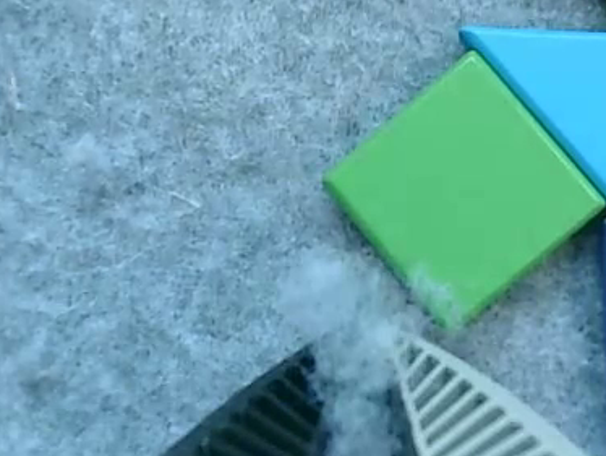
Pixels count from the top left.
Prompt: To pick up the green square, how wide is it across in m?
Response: 0.034 m

